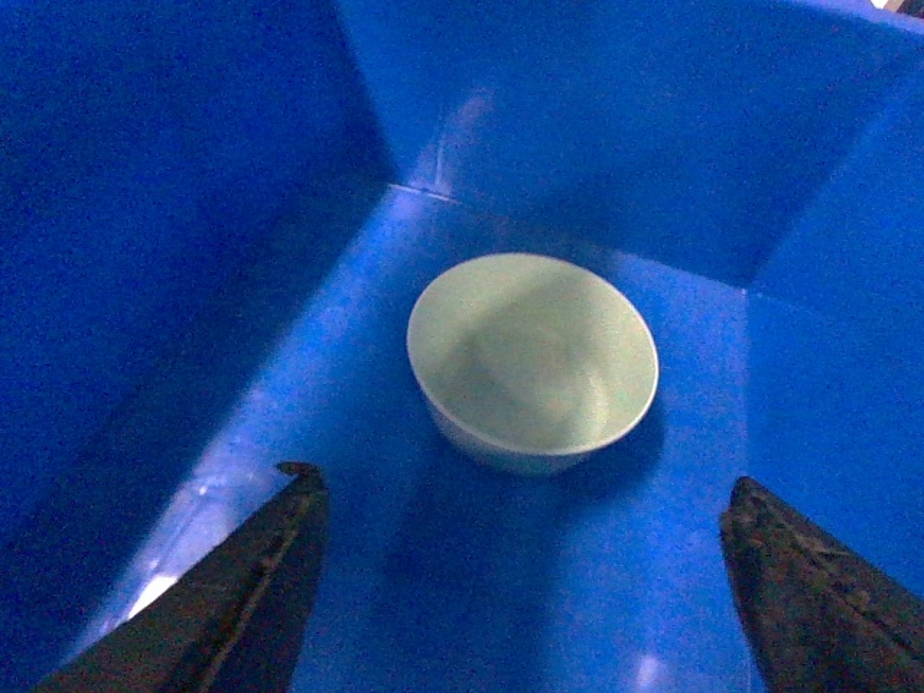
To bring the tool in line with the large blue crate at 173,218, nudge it left.
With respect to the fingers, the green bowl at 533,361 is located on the right.
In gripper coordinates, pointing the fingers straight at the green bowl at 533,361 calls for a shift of 2 cm right and 9 cm down.
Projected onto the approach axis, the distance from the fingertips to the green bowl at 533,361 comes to 20 cm.
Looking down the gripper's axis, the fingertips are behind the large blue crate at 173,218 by 19 cm.
